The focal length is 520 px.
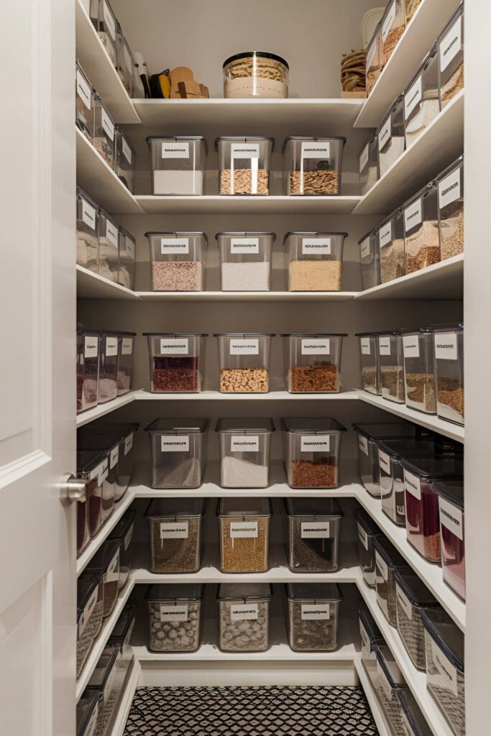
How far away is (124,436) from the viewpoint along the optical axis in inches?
79.4

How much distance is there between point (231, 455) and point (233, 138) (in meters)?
1.25

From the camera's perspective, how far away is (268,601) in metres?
2.13

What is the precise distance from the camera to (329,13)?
2348mm

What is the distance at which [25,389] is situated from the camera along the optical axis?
2.79 feet

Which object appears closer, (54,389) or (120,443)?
(54,389)

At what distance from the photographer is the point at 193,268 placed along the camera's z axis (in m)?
2.08

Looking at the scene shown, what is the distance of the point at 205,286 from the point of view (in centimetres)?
239

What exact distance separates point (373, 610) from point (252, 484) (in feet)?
2.08

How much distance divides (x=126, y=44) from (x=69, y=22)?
3.56ft

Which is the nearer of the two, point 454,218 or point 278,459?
point 454,218

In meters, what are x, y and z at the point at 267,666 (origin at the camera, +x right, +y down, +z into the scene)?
(0.09, 1.26, 2.21)

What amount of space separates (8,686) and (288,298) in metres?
1.72

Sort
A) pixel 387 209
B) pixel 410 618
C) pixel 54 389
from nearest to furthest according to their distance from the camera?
pixel 54 389, pixel 410 618, pixel 387 209

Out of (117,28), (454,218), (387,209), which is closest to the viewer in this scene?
(454,218)

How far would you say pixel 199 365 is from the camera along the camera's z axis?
2105 mm

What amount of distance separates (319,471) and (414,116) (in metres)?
1.31

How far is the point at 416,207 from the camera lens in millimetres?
1493

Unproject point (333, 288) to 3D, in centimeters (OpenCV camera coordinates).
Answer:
(35, -32, 209)

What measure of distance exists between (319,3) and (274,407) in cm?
183

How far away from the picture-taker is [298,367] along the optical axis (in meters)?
2.10

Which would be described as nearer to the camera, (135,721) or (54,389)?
(54,389)

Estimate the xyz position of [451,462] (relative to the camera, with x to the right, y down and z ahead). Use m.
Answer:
(0.67, 0.31, 1.70)
